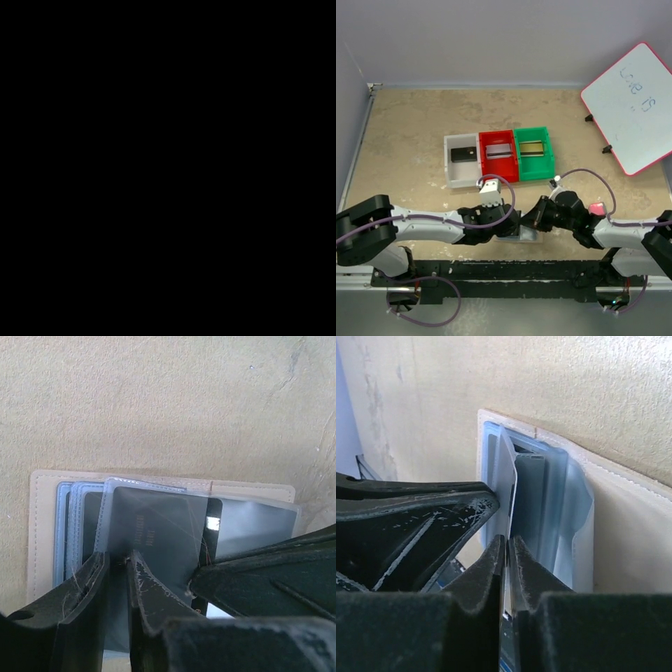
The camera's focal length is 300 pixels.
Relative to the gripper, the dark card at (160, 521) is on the right.
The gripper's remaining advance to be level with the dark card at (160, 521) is 0.022 m.
